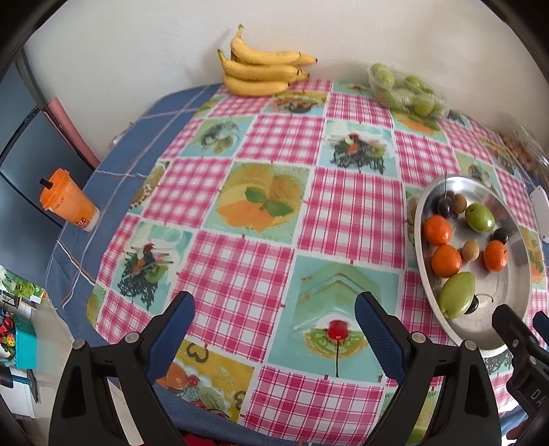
What's the distance from my viewpoint to the spot at (153, 128) (centimeters)? Tell me briefly.

Roughly 42.9 centimetres from the viewpoint.

Is the spot at (315, 163) nearer the camera than the spot at (265, 239) is? (yes/no)

No.

I'd like the distance from the camera to the spot at (305, 397). (in centimeters) Tell me briefly.

Close to 15.2 centimetres.

Is it the spot at (239, 269) or the spot at (400, 117) that's closer to the camera? Tell me briefly.

the spot at (239, 269)

